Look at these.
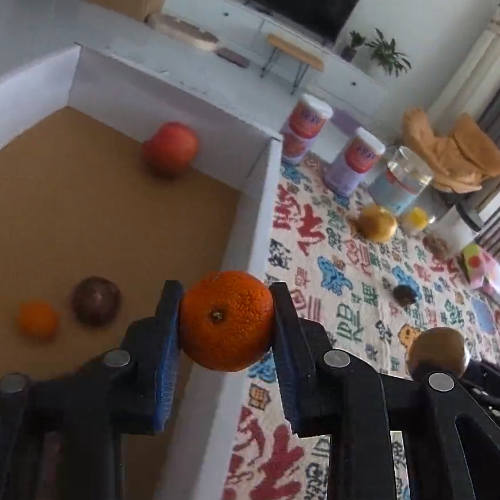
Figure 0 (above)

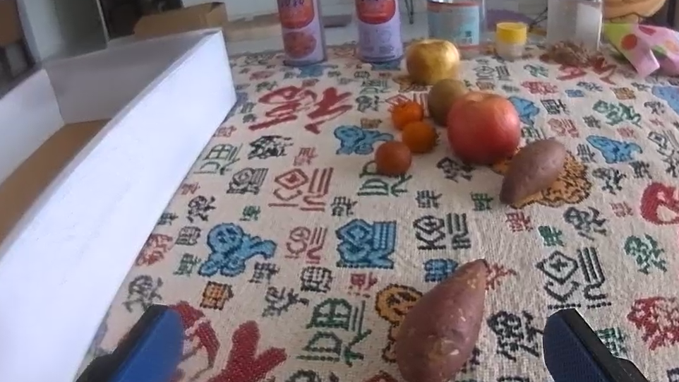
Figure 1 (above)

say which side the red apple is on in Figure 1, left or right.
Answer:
right
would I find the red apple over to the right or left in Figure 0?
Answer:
left
